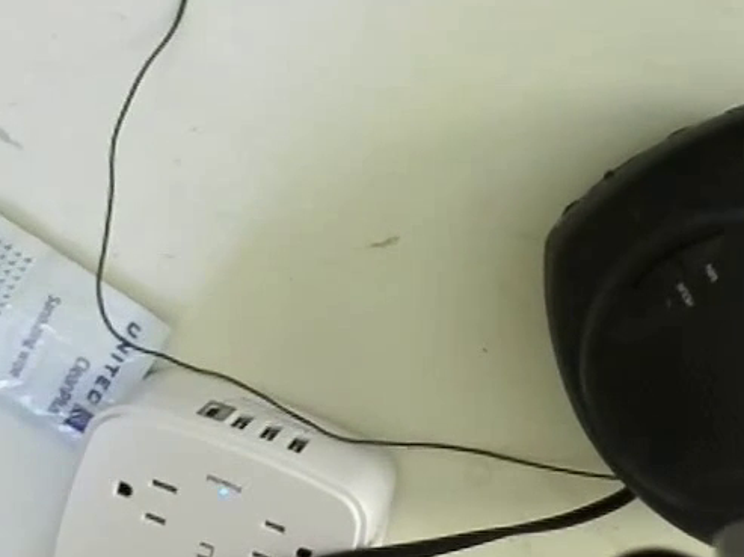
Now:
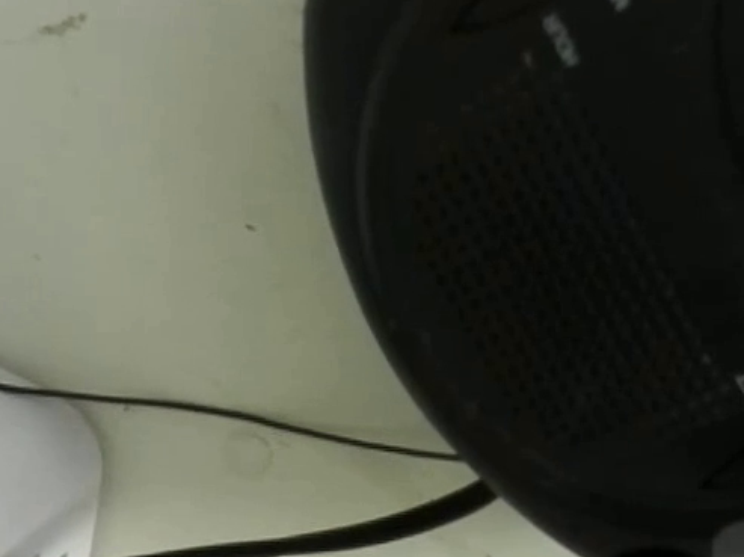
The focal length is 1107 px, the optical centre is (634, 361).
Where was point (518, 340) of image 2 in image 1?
[659, 430]
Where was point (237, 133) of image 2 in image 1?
[481, 300]
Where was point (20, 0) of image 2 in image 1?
[362, 230]
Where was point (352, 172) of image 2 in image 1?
[578, 350]
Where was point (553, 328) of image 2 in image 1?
[677, 424]
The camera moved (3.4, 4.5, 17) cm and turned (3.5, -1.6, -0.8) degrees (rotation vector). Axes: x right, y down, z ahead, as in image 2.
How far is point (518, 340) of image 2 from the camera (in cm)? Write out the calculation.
Match in image 1: (659, 430)
Lens distortion: small
Without the rotation = (659, 430) rotated by (-3.5, 1.6, 0.8) degrees = (689, 499)
Parallax in x = 689 - 518 = 171 px
Pixels from centre = 689 - 634 = 55 px
Depth = (focal length * move right - pixels from centre * move ahead) / parallax = (1107 * 3.4 - 55 * 17) / 171 = (3763.8 - 935) / 171 = 2828.8 / 171 = 16.5 cm
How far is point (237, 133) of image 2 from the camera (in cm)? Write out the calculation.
Match in image 1: (481, 300)
Lens distortion: small
Without the rotation = (481, 300) rotated by (-3.5, 1.6, 0.8) degrees = (513, 366)
Parallax in x = 513 - 237 = 276 px
Pixels from centre = 513 - 634 = -121 px
Depth = (focal length * move right - pixels from centre * move ahead) / parallax = (1107 * 3.4 - (-121) * 17) / 276 = (3763.8 - (-2057)) / 276 = 5820.8 / 276 = 21.1 cm
